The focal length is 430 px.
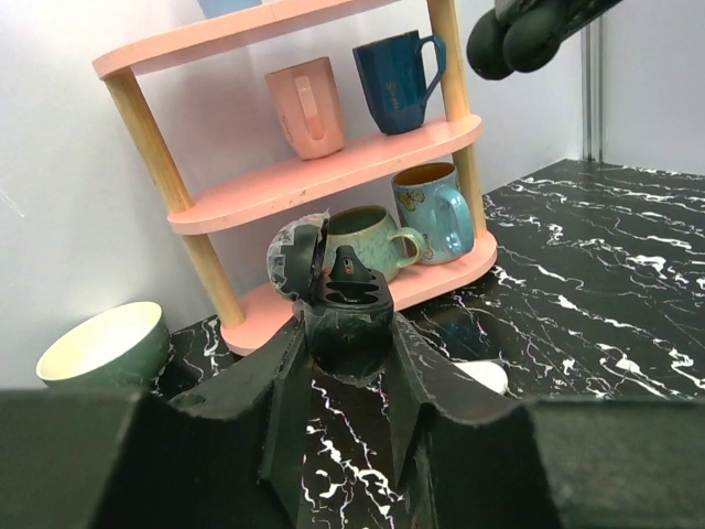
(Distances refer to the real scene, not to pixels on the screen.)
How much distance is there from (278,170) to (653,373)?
17.96 inches

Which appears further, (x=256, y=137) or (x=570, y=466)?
(x=256, y=137)

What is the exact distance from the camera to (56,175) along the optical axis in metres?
0.54

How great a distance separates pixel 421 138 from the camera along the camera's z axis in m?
0.51

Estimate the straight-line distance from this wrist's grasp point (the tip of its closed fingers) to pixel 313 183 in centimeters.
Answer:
32.6

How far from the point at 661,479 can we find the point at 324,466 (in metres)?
0.38

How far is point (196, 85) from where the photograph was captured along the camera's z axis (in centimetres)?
55.9

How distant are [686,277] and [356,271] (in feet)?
1.60

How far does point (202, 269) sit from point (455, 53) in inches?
15.69

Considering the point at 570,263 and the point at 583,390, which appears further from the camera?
the point at 570,263

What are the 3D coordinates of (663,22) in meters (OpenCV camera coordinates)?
(0.495, -0.393, 0.680)

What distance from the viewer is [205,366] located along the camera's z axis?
0.56 metres

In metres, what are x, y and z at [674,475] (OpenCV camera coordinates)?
(0.023, 0.015, 0.031)

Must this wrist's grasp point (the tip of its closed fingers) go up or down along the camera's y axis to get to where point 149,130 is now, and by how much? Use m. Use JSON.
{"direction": "up", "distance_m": 0.166}

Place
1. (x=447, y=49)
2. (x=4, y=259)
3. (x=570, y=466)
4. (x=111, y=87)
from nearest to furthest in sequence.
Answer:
(x=570, y=466)
(x=111, y=87)
(x=447, y=49)
(x=4, y=259)

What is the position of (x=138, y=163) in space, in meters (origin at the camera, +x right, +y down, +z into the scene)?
(-0.287, -0.140, 0.567)

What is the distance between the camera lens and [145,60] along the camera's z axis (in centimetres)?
38.9

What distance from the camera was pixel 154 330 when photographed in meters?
0.53

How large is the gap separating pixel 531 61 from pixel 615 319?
0.42 m

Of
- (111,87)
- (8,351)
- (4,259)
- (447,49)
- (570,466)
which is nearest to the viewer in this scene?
(570,466)

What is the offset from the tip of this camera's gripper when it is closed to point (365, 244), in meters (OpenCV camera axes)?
(0.015, -0.049, 0.367)

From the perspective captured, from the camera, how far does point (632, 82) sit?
760mm

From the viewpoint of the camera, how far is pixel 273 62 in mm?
587

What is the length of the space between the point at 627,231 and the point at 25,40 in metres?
0.77

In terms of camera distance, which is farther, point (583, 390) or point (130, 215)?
point (130, 215)

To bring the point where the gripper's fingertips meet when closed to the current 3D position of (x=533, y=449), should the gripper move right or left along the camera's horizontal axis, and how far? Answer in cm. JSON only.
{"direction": "right", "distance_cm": 1.7}

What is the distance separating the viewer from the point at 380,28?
0.63 m
